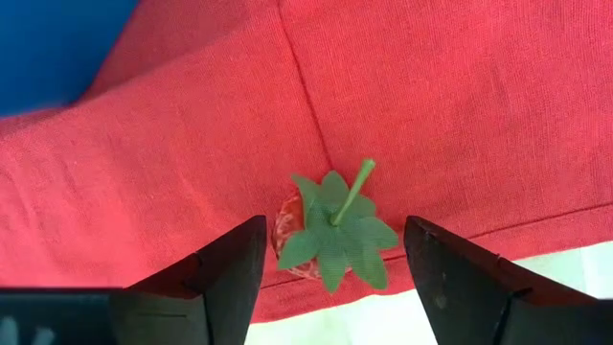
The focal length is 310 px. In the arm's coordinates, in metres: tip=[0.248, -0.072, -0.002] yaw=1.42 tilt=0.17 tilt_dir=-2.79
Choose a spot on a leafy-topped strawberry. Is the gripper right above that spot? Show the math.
Leafy-topped strawberry: pixel (329, 230)
Spot straight below the gripper: (337, 229)
Offset right in the picture ≈ -0.003 m
Offset up in the picture ≈ 0.005 m
Picture right, in the arm's axes = (cos(yaw), sin(yaw)) = (cos(1.42), sin(1.42)) = (0.150, 0.989)
Picture up, in the arm's axes = (-sin(yaw), cos(yaw)) = (-0.989, 0.150)
Move = offset right × picture right + offset up × picture up = -0.003 × (0.150, 0.989) + 0.005 × (-0.989, 0.150) = (-0.005, -0.002) m
Target = tip + move = (0.248, -0.072) + (-0.005, -0.002) = (0.243, -0.074) m
Length of the move = √((-0.005)² + (-0.002)²) = 0.005 m
Lined up (within 0.02 m)? 0.005 < 0.02, so yes
